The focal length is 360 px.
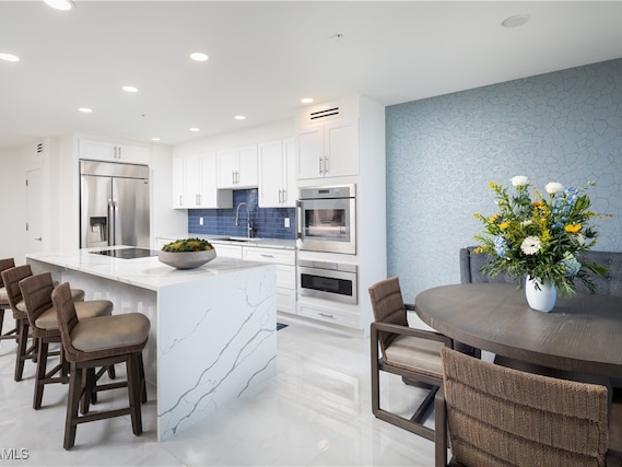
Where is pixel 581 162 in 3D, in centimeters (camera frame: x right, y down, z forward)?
(227, -60, 308)

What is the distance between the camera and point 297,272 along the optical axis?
420cm

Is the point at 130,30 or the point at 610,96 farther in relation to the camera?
the point at 610,96

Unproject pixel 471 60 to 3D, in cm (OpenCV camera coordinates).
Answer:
(129, -138, 291)

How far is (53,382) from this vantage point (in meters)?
2.22

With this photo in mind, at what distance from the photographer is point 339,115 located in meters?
3.78

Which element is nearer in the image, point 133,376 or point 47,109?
point 133,376

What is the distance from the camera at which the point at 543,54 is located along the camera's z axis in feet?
9.23

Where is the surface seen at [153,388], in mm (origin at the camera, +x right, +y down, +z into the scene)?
(-1157, 1140, 2614)

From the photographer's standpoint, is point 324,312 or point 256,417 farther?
point 324,312

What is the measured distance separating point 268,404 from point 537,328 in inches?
66.6

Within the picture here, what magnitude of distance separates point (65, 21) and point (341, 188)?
2.59m

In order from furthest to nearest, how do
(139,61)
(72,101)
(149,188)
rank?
(149,188)
(72,101)
(139,61)

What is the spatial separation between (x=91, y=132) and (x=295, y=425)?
499cm

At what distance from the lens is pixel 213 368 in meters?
2.31

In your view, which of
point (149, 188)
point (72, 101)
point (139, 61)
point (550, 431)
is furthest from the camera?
point (149, 188)

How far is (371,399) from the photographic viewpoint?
2.42 meters

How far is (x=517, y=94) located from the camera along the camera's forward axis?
11.0 feet

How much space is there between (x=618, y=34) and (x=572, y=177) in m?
1.08

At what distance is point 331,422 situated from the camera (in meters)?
2.21

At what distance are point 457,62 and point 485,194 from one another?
128cm

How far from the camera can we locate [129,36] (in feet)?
7.96

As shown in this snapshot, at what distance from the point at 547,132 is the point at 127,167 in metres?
5.56
